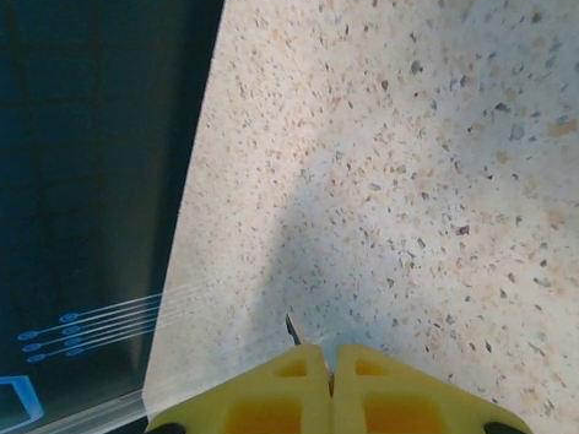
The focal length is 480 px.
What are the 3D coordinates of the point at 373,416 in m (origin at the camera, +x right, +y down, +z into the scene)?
(0.013, 0.030, 0.073)

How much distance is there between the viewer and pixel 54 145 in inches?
12.37

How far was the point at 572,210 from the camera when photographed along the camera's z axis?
0.099m

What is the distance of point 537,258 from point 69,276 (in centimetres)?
43.3

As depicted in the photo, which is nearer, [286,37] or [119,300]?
[286,37]

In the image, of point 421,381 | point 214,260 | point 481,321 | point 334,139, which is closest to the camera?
point 421,381

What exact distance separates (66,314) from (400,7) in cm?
48.7

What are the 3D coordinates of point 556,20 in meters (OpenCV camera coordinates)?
(0.055, -0.041, 0.093)

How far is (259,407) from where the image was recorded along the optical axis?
7.4 centimetres

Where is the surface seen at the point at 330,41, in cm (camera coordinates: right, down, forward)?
(1.4, -6.1, 16.4)

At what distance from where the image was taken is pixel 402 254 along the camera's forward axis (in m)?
0.153

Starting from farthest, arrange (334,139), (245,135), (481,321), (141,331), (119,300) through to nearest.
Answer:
(141,331) > (119,300) > (245,135) > (334,139) > (481,321)

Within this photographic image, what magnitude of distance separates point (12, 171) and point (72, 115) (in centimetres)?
5.7

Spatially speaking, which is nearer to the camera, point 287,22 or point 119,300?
point 287,22

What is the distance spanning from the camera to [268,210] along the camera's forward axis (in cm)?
23.8

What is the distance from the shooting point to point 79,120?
1.001ft

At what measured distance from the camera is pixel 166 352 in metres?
0.558

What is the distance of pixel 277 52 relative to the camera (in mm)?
197

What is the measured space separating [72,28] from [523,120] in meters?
0.231

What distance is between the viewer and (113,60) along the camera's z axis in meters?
0.276

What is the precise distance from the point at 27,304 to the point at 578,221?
0.482 metres

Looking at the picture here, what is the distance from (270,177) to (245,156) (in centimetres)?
2.7

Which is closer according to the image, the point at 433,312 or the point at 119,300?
the point at 433,312
